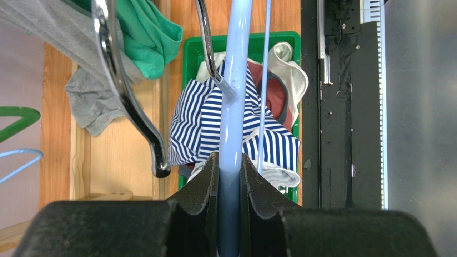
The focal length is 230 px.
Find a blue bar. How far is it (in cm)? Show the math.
Location: (232, 114)
Opposite edges: (220, 127), (242, 128)
Apparent size = sqrt((242 - 220)^2 + (128 - 127)^2) = 22 px
True size: about 1.1 cm
Depth = focal length * true size / apparent size = 230 * 1.1 / 22 = 11.5 cm
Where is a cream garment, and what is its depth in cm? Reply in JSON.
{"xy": [283, 66], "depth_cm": 44.9}
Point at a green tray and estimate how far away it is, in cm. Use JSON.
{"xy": [194, 57], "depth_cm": 53.2}
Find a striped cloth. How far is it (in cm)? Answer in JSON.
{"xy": [195, 120], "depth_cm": 40.4}
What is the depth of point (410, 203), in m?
0.459
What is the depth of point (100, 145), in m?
0.600
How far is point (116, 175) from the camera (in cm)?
58.8
